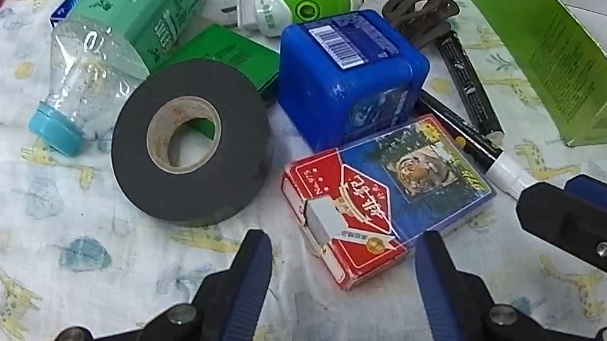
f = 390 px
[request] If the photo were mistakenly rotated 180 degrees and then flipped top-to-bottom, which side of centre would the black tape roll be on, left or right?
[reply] right
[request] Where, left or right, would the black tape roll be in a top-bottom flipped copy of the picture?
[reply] left
